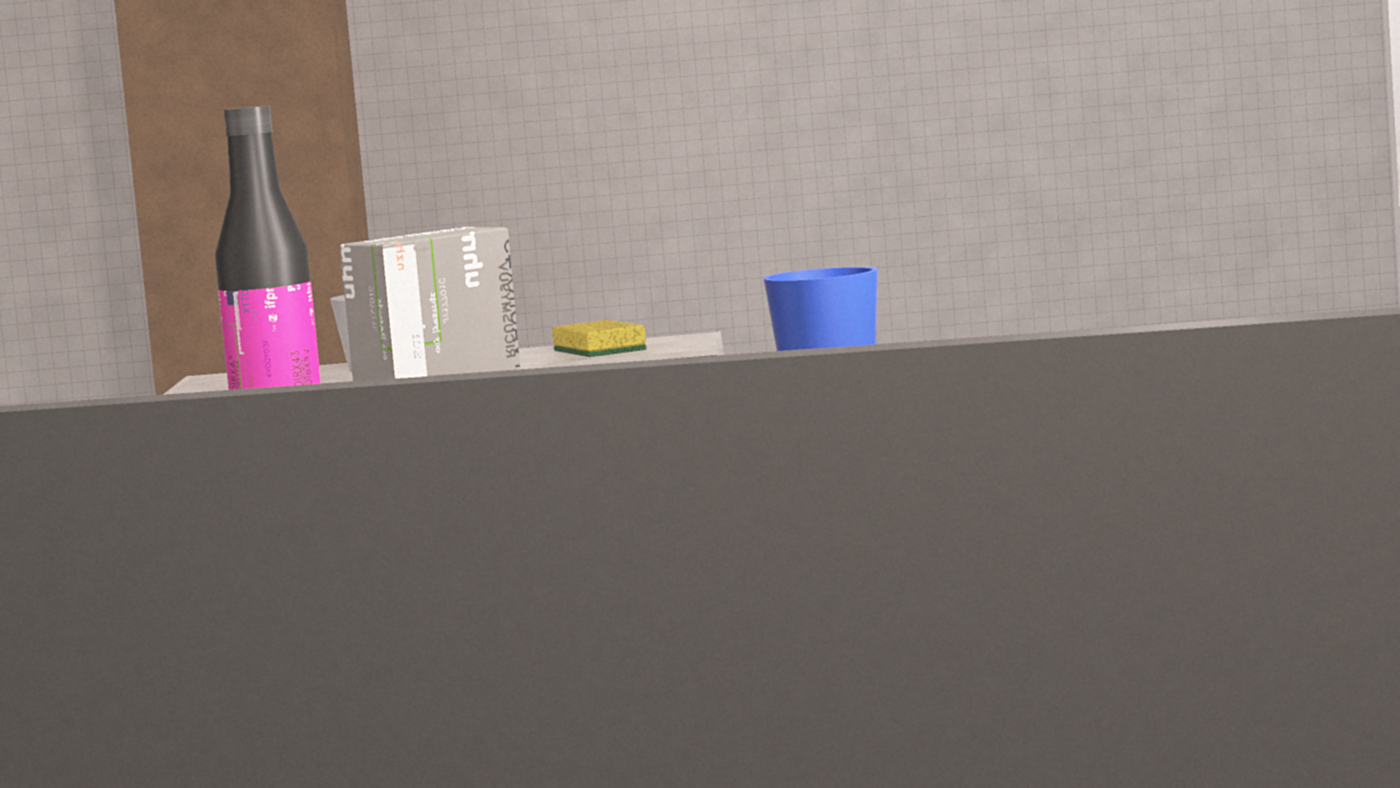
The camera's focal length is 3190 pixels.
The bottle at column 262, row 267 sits 2.1 metres from the camera.
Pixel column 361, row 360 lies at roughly 1.6 metres from the camera.
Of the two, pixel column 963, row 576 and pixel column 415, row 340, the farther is pixel column 415, row 340.
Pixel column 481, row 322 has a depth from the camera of 1.6 metres.
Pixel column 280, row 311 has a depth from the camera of 2.1 metres.
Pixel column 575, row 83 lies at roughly 4.6 metres from the camera.
